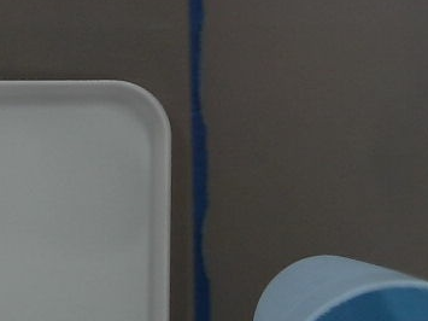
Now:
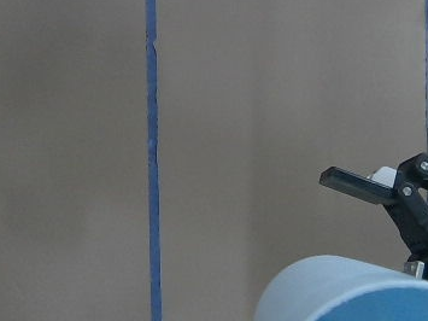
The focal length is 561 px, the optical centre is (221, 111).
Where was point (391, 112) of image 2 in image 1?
out of view
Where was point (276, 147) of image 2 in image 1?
out of view
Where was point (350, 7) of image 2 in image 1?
out of view
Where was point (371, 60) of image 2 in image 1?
out of view
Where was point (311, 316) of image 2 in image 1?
moved
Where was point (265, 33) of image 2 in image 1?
out of view
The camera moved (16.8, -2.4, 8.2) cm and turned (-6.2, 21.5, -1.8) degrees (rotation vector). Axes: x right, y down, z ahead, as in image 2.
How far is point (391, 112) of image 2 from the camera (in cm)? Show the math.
In image 1: out of view, so can't triangulate
Depth ~ 65.4 cm
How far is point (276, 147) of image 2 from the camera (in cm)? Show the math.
In image 1: out of view, so can't triangulate
Depth ~ 54.6 cm
